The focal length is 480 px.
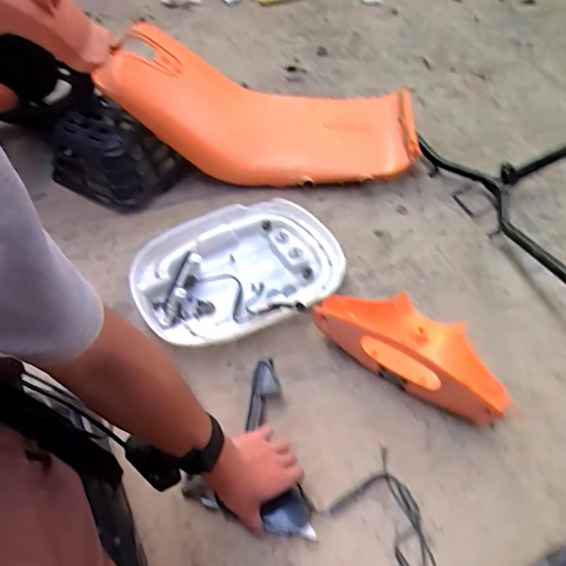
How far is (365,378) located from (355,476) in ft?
0.488

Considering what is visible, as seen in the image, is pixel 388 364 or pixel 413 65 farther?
pixel 413 65

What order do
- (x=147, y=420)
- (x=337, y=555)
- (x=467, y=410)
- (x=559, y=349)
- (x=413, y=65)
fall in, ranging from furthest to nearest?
1. (x=413, y=65)
2. (x=559, y=349)
3. (x=467, y=410)
4. (x=337, y=555)
5. (x=147, y=420)

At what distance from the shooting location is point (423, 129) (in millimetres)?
1047

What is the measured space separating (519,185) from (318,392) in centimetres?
56.8

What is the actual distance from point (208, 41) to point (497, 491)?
1.170m

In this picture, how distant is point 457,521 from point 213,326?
1.449 ft

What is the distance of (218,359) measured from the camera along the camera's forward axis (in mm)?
767

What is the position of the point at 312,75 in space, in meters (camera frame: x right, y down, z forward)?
(0.069, -0.481, 1.123)

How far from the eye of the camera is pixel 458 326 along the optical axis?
789mm

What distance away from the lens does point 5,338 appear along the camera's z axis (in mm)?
310

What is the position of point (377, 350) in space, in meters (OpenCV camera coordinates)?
(0.136, 0.098, 0.699)

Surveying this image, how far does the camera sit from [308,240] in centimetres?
88.0

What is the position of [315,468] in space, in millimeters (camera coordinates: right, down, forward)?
(45, 257, 670)

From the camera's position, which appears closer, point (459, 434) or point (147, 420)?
point (147, 420)

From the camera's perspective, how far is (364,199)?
3.176 feet

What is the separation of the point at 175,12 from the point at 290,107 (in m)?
0.597

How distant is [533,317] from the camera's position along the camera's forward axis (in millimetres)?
813

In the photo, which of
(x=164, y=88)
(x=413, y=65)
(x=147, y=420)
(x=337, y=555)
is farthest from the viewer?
(x=413, y=65)

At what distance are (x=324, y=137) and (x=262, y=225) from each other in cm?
24.0

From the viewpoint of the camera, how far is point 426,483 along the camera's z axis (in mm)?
660

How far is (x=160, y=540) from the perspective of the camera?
62.1 cm

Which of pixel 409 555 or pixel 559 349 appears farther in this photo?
pixel 559 349
